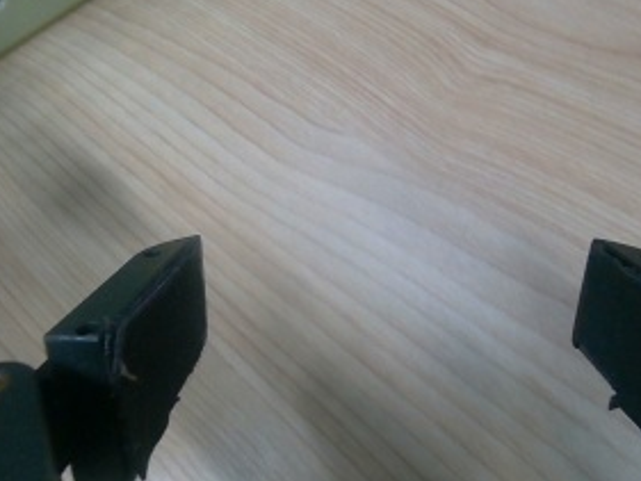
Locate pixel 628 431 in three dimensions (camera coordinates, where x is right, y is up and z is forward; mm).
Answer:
(72, -45, 111)

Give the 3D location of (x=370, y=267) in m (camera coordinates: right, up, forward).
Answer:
(0.015, -0.008, 0.143)

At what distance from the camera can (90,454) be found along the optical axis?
6.9 centimetres

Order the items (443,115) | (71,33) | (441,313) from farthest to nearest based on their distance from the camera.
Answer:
1. (71,33)
2. (443,115)
3. (441,313)

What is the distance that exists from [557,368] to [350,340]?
0.174ft

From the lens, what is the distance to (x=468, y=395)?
122 millimetres

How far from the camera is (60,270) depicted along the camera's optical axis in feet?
0.524

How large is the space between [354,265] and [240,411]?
51 mm

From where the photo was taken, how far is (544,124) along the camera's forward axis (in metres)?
0.158

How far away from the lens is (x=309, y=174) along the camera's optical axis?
6.42 inches

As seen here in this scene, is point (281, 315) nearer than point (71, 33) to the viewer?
Yes

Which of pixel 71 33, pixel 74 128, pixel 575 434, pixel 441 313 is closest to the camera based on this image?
pixel 575 434

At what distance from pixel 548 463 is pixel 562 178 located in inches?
3.22

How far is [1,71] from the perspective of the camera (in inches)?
8.45

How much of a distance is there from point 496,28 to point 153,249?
0.156 metres

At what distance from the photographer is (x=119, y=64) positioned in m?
0.205

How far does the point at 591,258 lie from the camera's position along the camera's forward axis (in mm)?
89

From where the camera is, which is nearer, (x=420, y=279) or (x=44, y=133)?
(x=420, y=279)

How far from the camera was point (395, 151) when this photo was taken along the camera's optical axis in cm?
16.2

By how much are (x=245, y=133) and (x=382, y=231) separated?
0.208 feet

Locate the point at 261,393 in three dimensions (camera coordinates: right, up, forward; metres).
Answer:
(-0.015, -0.040, 0.130)

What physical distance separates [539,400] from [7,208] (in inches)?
7.05
